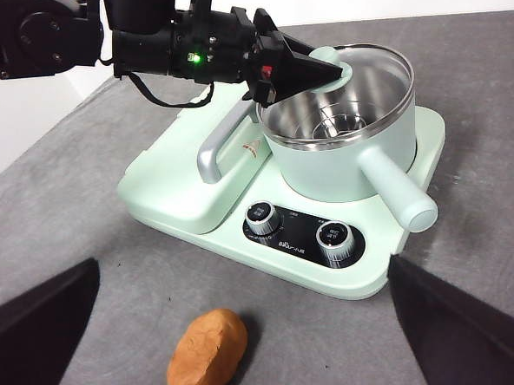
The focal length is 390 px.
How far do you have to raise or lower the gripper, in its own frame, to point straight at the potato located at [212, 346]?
8.1 in down.
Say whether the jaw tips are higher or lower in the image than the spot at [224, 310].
Higher.
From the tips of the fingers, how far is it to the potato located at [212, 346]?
About 10.7 in.
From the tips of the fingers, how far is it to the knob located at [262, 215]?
About 11.5 in.
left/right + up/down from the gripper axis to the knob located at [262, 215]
0.8 in right, 4.6 in down.
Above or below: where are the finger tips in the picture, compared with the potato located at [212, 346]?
Above.
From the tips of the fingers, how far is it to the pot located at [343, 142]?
About 9.9 in.
